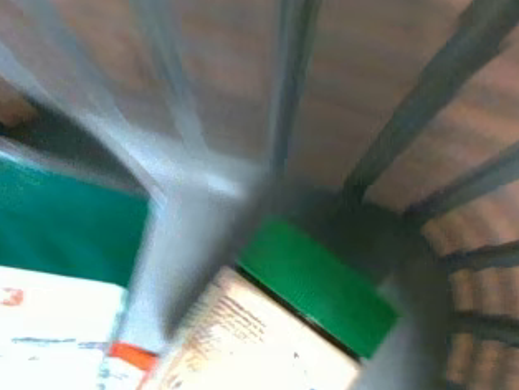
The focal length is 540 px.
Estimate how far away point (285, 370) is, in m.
0.19
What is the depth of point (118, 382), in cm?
24.5
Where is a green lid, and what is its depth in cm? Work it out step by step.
Position in the image: (323, 288)
Endpoints: (254, 238), (384, 334)
Size in the image = √((384 − 254)² + (334 − 238)²) = 162 px
Physical size ≈ 6.1 cm
Depth = focal length × physical size ÷ size in the image = 540 × 6.1 ÷ 162 = 20.3 cm
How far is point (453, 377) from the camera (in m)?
0.23
